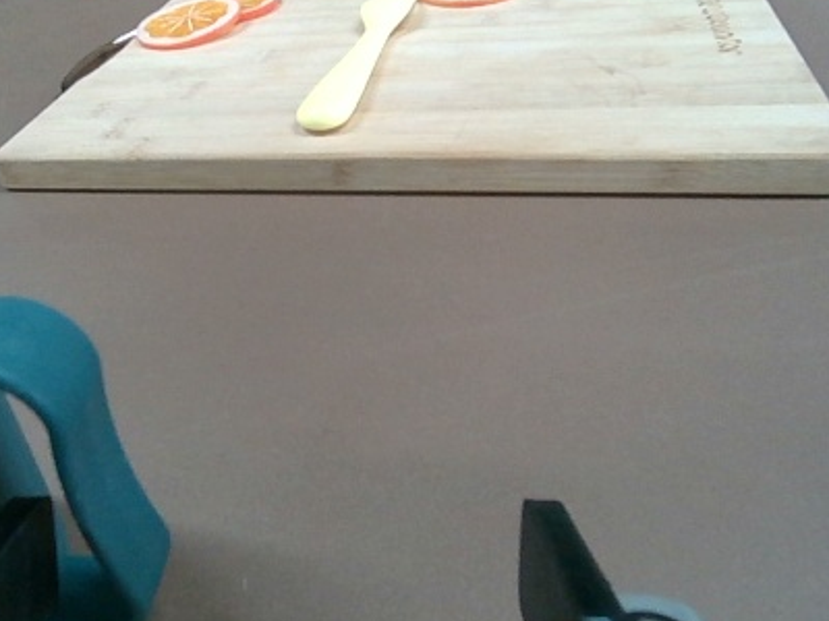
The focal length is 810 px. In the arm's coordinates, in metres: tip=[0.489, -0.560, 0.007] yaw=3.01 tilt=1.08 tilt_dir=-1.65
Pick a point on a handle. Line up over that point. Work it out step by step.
Handle: at (15, 346)
Spot straight below the gripper: (299, 593)
Offset right in the picture ≈ -0.031 m
Offset up in the picture ≈ -0.009 m, after correcting for the viewing angle (in raw pixels, the point is above the landing spot)
Picture right, in the arm's axes = (cos(yaw), sin(yaw)) = (cos(3.01), sin(3.01)) = (-0.991, 0.131)
Picture up, in the arm's axes = (-sin(yaw), cos(yaw)) = (-0.131, -0.991)
Move = offset right × picture right + offset up × picture up = -0.031 × (-0.991, 0.131) + (-0.009) × (-0.131, -0.991) = (0.032, 0.005) m
Target = tip + move = (0.489, -0.560) + (0.032, 0.005) = (0.521, -0.555) m
Length of the move = √(0.032² + 0.005²) = 0.032 m
Lined up before moving (within 0.02 m)? 0.032 ≥ 0.02, so no
